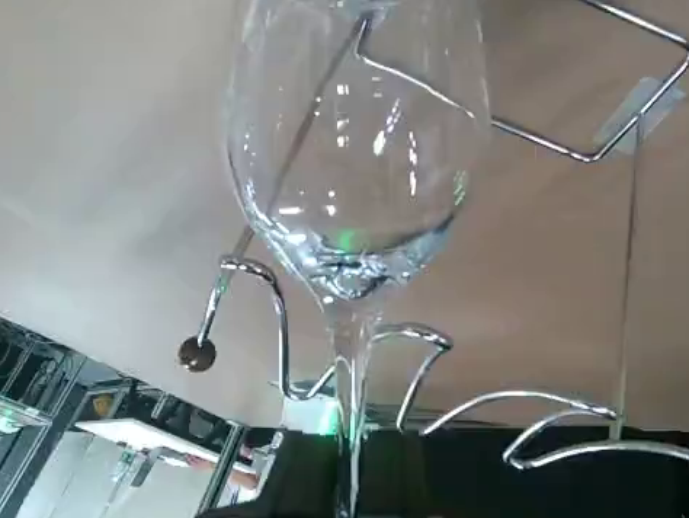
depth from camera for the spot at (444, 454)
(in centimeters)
116.7
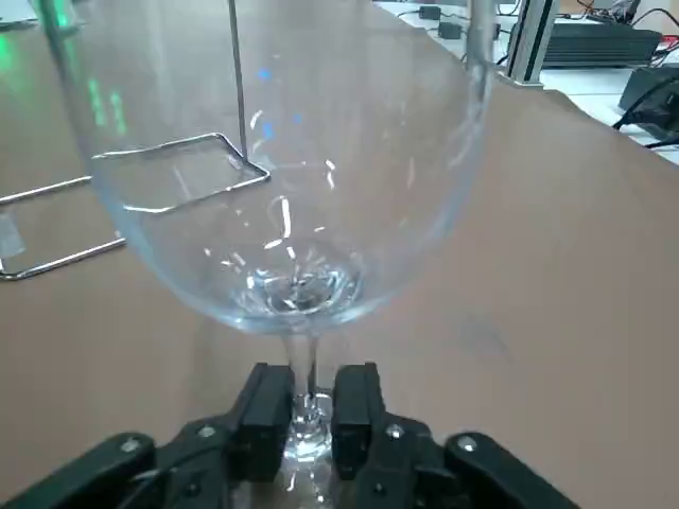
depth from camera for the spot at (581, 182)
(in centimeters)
38.2
